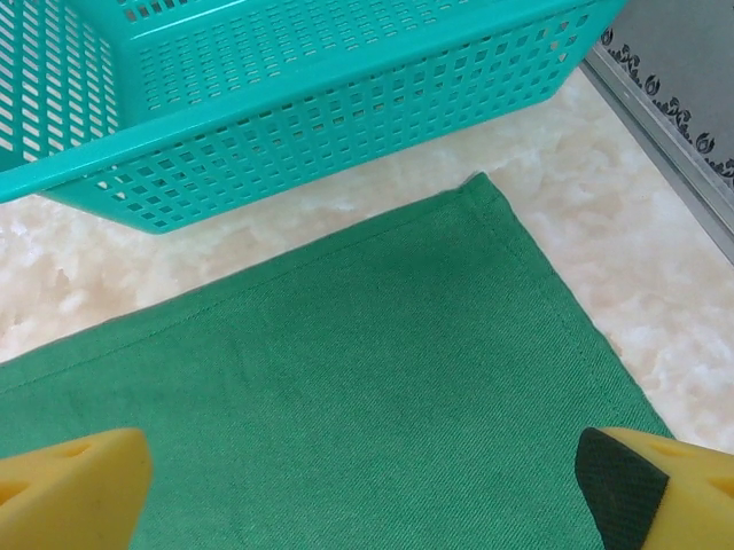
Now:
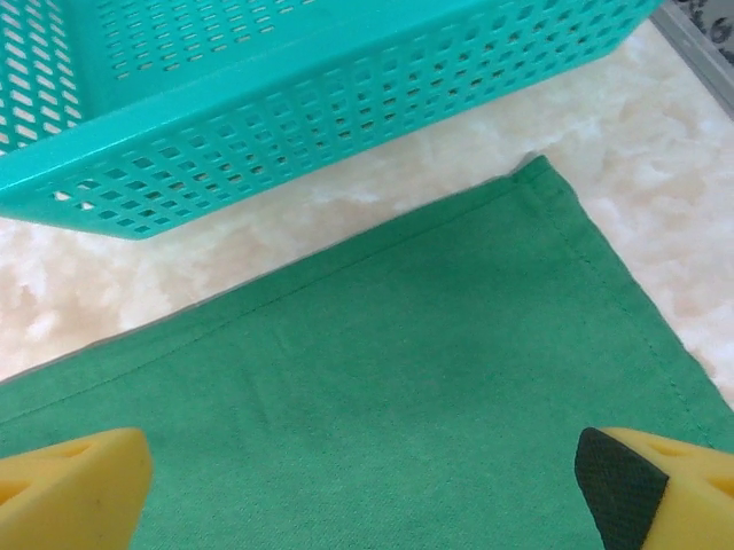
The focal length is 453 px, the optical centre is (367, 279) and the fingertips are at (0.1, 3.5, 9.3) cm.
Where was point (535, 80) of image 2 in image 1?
[493, 114]
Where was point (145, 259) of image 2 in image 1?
[160, 251]
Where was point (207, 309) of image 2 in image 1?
[205, 291]
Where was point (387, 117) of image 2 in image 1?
[361, 141]
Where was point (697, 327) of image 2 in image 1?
[609, 315]
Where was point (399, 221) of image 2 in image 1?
[368, 223]
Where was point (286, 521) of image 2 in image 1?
[259, 462]
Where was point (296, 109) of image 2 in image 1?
[285, 129]
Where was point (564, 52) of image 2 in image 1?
[516, 91]
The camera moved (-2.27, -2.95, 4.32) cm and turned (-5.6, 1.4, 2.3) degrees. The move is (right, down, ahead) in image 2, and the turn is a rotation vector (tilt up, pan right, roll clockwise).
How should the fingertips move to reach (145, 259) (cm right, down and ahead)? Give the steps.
Match in image 1: (160, 251)
Lens distortion: small
Corrected for the turn = (160, 251) rotated by (5.6, -1.4, -2.3) degrees = (142, 214)
Shift in y = 214 - 259 = -45 px
Pixels from centre = 214 - 279 = -65 px
Depth = (focal length × move down - pixels from centre × move ahead) / shift = (453 × (-2.95) - (-65) × 4.32) / (-45) = (-1336.35 - (-280.8)) / (-45) = -1055.55 / (-45) = 23.5 cm
Right of the camera = (x - centre x) × depth / focal length = (145 - 367) × 23.5 / 453 = -11.5 cm
Down from the camera = (y - centre y) × depth / focal length = (259 - 279) × 23.5 / 453 = -1.0 cm
From the fingertips = (right, down, depth) - fingertips = (-11.5, -1.0, 23.5) - (0.1, 3.5, 9.3) = (-11.6, -4.5, 14.2) cm
If I closed now, would that point be between the fingertips? no
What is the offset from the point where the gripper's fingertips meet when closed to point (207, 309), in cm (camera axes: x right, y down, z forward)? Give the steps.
Match in image 1: (205, 291)
Lens distortion: small
Corrected for the turn = (205, 291) rotated by (5.6, -1.4, -2.3) degrees = (192, 253)
Shift in y = 253 - 309 = -56 px
Pixels from centre = 253 - 279 = -26 px
Depth = (focal length × move down - pixels from centre × move ahead) / shift = (453 × (-2.95) - (-26) × 4.32) / (-56) = (-1336.35 - (-112.32)) / (-56) = -1224.03 / (-56) = 21.9 cm
Right of the camera = (x - centre x) × depth / focal length = (207 - 367) × 21.9 / 453 = -7.7 cm
Down from the camera = (y - centre y) × depth / focal length = (309 - 279) × 21.9 / 453 = 1.5 cm
From the fingertips = (right, down, depth) - fingertips = (-7.7, 1.5, 21.9) - (0.1, 3.5, 9.3) = (-7.8, -2.0, 12.6) cm
If I closed now, would that point be between the fingertips? no
